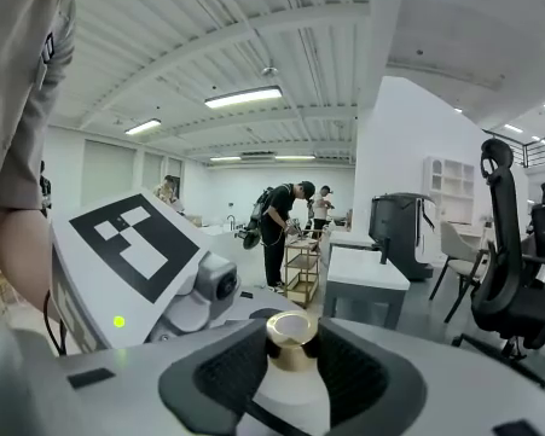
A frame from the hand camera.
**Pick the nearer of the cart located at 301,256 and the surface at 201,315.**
the surface at 201,315

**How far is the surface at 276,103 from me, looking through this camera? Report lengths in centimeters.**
It's 296.7cm away.

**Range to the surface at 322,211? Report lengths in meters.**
Approximately 3.902m.

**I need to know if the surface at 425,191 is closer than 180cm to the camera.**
No.

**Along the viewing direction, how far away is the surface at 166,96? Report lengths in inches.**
105.9in.

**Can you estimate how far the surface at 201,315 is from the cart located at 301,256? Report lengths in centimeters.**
Around 229.6cm.

